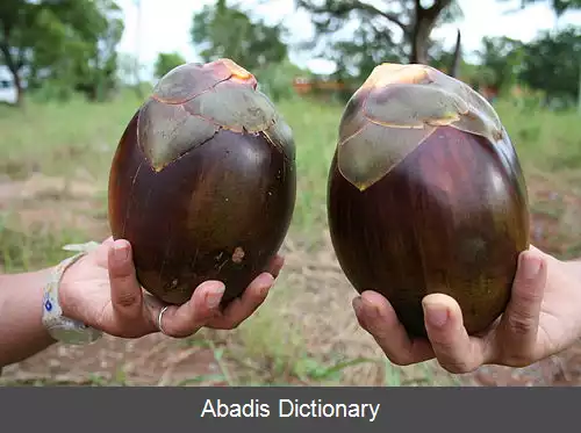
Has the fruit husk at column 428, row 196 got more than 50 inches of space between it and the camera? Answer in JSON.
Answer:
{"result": false}
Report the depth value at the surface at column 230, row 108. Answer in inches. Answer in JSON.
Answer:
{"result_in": 24.4}
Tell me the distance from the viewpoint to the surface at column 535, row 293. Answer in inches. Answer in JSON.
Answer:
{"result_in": 23.1}
